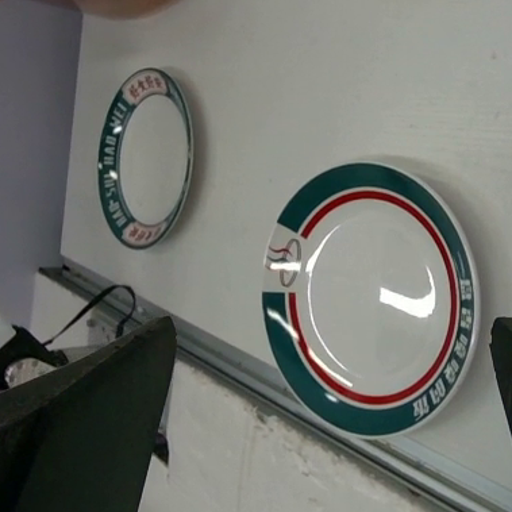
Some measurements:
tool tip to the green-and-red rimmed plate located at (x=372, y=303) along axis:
15 cm
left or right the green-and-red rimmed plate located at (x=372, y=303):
right
